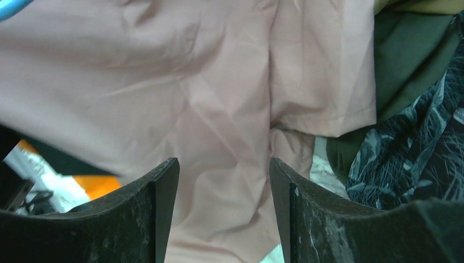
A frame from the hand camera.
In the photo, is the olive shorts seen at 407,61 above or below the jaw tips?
In the photo, the olive shorts seen at 407,61 is above the jaw tips.
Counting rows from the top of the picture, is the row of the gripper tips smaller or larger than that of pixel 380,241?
The row number is smaller for the gripper tips.
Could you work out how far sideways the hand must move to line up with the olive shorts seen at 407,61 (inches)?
It comes to 7.3 in right.
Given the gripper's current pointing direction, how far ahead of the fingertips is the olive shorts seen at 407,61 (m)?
Estimated 0.131 m.
